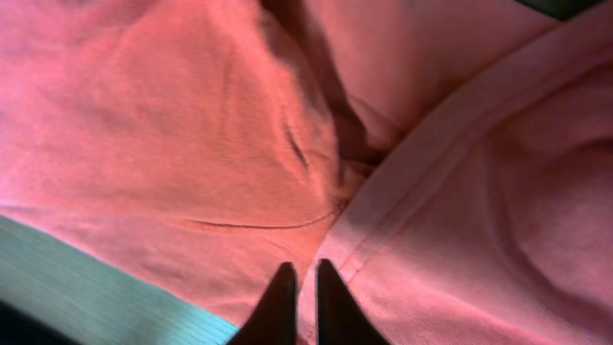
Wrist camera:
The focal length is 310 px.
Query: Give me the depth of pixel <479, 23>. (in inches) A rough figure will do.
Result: The depth of pixel <479, 23> is 4 inches.
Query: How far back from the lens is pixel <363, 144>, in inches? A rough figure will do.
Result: In this image, the depth of pixel <363, 144> is roughly 5 inches.
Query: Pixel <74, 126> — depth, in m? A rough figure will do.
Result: Pixel <74, 126> appears at a camera distance of 0.12 meters.
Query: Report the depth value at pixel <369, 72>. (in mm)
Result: The range from the camera to pixel <369, 72> is 106 millimeters.
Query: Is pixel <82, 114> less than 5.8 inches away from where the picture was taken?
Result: yes
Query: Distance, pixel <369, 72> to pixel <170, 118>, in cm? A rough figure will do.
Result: Measured point to point, pixel <369, 72> and pixel <170, 118> are 7 centimeters apart.
